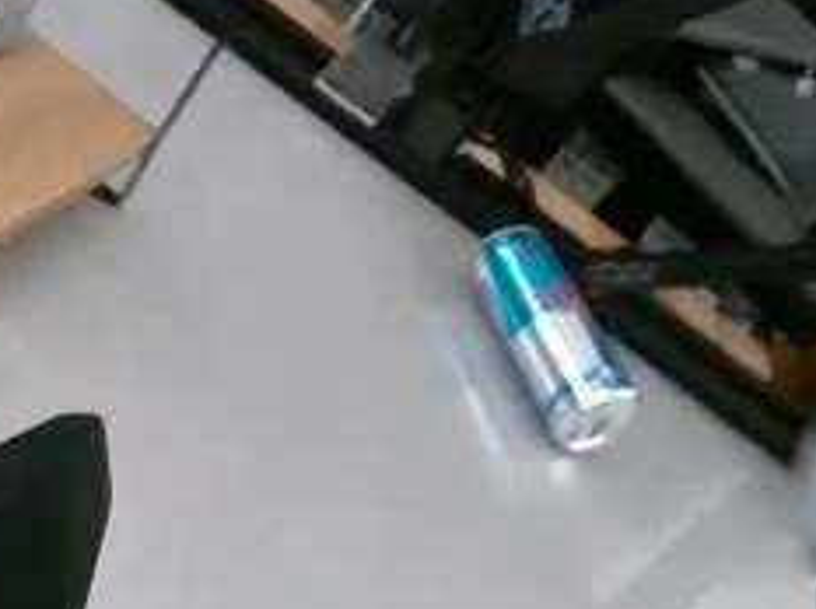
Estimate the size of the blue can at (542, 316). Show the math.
Actual size ≈ 14.3 cm
Opposite edges: (500, 232), (608, 444)
Size in the image = sqrt((608 - 500)^2 + (444 - 232)^2) = 238 px
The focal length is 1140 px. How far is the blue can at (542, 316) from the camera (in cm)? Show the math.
Distance = focal length * actual size / size in the image = 1140 * 14.3 / 238 = 68.5 cm
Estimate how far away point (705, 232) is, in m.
1.02
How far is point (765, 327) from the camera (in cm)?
96.6
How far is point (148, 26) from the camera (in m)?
0.70
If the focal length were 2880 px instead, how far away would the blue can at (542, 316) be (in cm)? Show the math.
Distance = focal length * actual size / size in the image = 2880 * 14.3 / 238 = 173.0 cm
